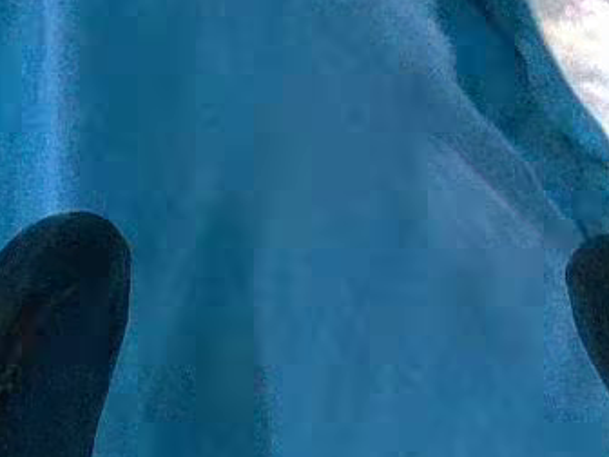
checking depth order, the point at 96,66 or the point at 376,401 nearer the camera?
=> The point at 96,66 is in front.
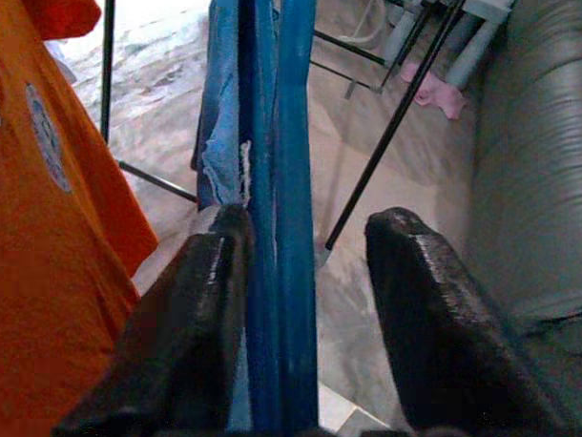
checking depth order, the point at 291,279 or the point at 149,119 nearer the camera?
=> The point at 291,279 is in front.
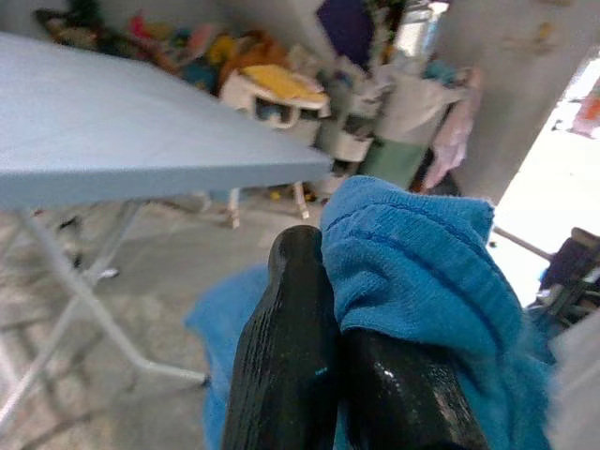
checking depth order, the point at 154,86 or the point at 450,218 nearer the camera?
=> The point at 450,218 is in front.
